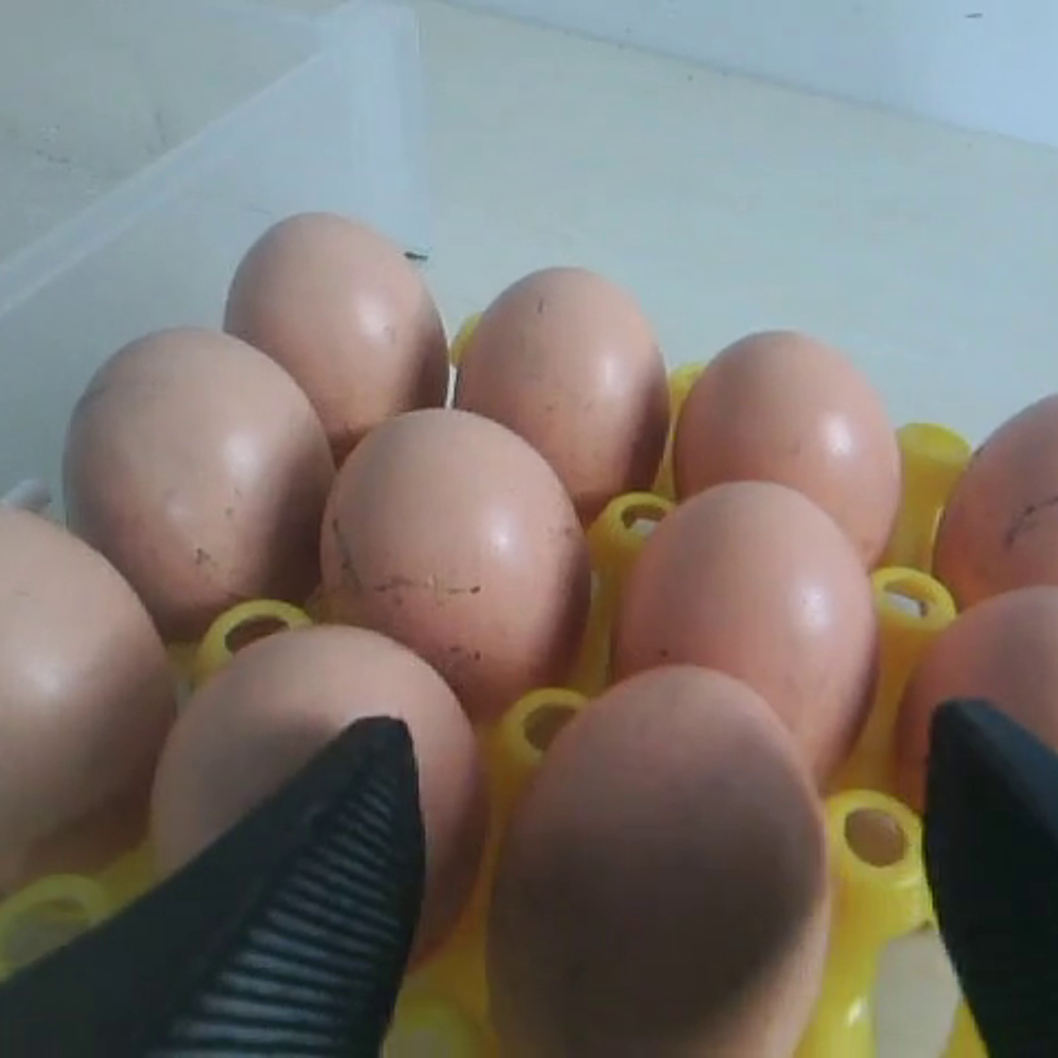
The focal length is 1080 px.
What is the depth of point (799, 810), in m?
0.126
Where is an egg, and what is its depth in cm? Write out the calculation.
Position in the image: (660, 904)
Edges: (501, 861), (827, 861)
Span in the image = 827 - 501 = 326 px
Actual span: about 3.7 cm
Depth = focal length * actual span / span in the image = 1080 * 3.7 / 326 = 12.3 cm
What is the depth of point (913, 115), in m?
0.442
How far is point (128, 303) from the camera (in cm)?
20.0
